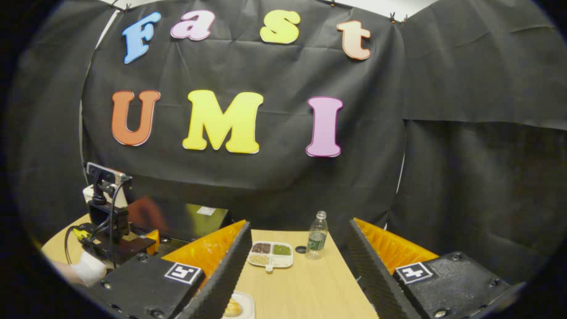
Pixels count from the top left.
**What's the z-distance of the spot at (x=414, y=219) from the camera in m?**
0.750

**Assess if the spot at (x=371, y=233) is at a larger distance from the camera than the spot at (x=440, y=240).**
Nope.

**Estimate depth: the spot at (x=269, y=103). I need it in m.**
0.859

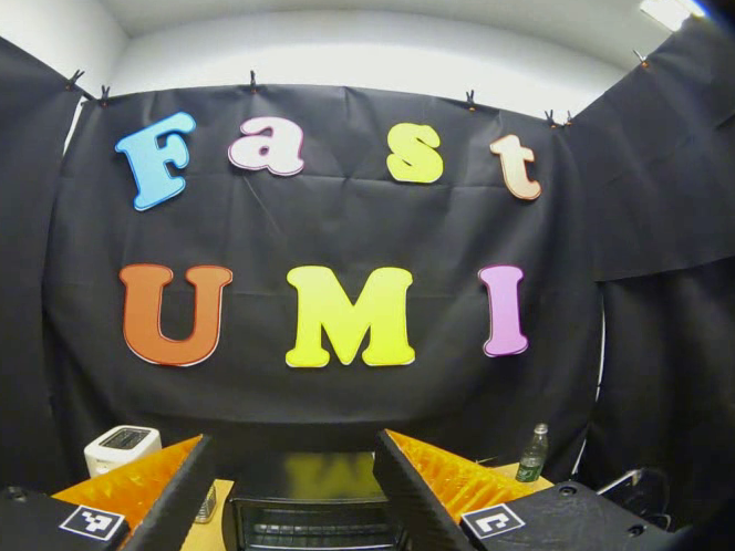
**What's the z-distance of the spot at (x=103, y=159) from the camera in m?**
0.780

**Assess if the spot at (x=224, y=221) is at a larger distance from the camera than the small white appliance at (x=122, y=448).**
Yep.

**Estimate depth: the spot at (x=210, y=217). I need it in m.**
0.836

